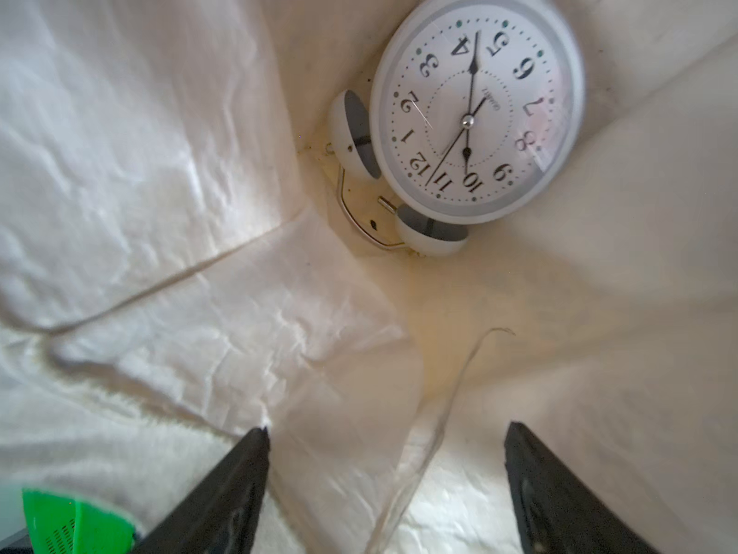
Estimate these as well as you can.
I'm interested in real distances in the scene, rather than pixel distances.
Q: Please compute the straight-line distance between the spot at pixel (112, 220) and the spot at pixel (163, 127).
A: 2.3 centimetres
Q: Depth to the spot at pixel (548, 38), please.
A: 13.1 centimetres
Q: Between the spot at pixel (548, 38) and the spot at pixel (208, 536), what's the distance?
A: 19.7 centimetres
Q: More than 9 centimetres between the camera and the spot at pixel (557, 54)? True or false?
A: true
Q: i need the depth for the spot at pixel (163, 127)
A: 6.5 centimetres
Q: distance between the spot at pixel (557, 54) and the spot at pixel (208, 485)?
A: 19.1 centimetres
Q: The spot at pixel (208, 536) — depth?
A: 6.7 centimetres
